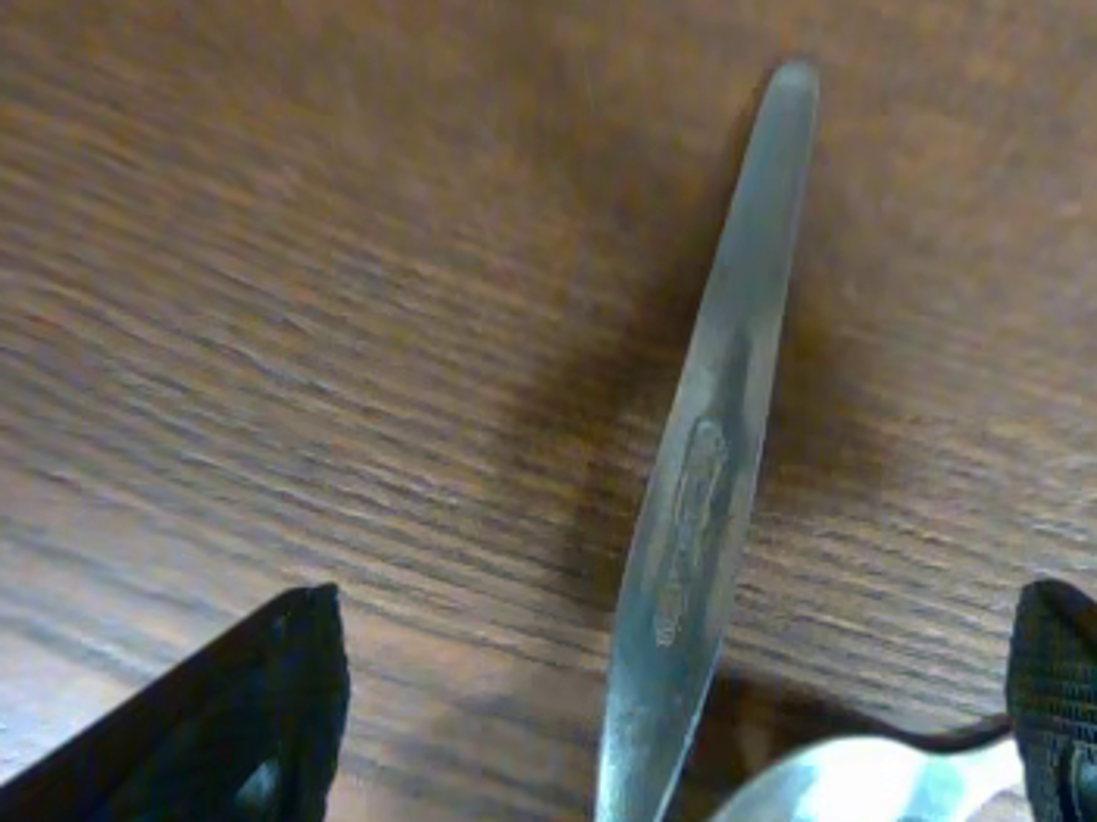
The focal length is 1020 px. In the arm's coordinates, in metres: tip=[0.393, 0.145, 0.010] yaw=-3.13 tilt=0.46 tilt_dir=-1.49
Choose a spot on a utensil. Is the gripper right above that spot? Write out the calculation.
Utensil: pixel (676, 589)
Spot straight below the gripper: (681, 577)
Offset right in the image ≈ -0.001 m
Offset up in the image ≈ -0.002 m
Image right, in the arm's axes = (cos(yaw), sin(yaw)) = (cos(-3.13), sin(-3.13)) = (-1.000, -0.012)
Image up, in the arm's axes = (-sin(yaw), cos(yaw)) = (0.012, -1.000)
Move = offset right × image right + offset up × image up = -0.001 × (-1.000, -0.012) + (-0.002) × (0.012, -1.000) = (0.001, 0.002) m
Goal = tip + move = (0.393, 0.145) + (0.001, 0.002) = (0.394, 0.147) m
Length of the move = √(0.001² + 0.002²) = 0.002 m
Lined up (within 0.02 m)? 0.002 < 0.02, so yes
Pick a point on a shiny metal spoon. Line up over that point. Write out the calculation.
Shiny metal spoon: pixel (851, 792)
Spot straight below the gripper: (681, 577)
Offset right in the image ≈ 0.020 m
Offset up in the image ≈ -0.024 m
Image right, in the arm's axes = (cos(yaw), sin(yaw)) = (cos(-3.13), sin(-3.13)) = (-1.000, -0.012)
Image up, in the arm's axes = (-sin(yaw), cos(yaw)) = (0.012, -1.000)
Move = offset right × image right + offset up × image up = 0.020 × (-1.000, -0.012) + (-0.024) × (0.012, -1.000) = (-0.020, 0.024) m
Goal = tip + move = (0.393, 0.145) + (-0.020, 0.024) = (0.373, 0.169) m
Length of the move = √((-0.020)² + 0.024²) = 0.031 m
Lined up already (within 0.02 m)? 0.031 ≥ 0.02, so no
